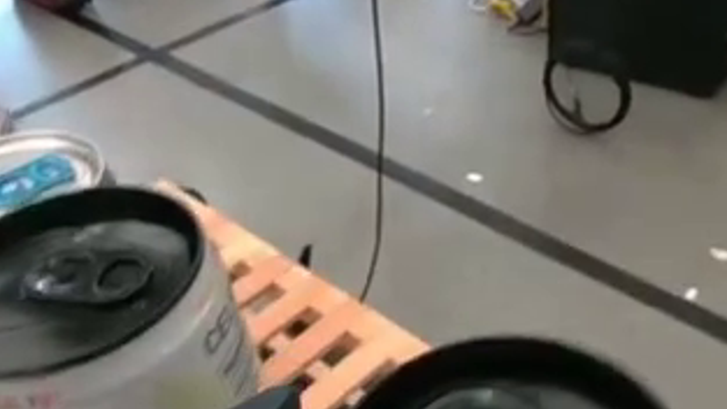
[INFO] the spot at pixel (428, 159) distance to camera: 2.26 m
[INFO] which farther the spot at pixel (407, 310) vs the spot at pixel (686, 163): the spot at pixel (686, 163)
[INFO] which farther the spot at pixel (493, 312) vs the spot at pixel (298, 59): the spot at pixel (298, 59)
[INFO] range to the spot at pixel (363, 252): 1.95 m
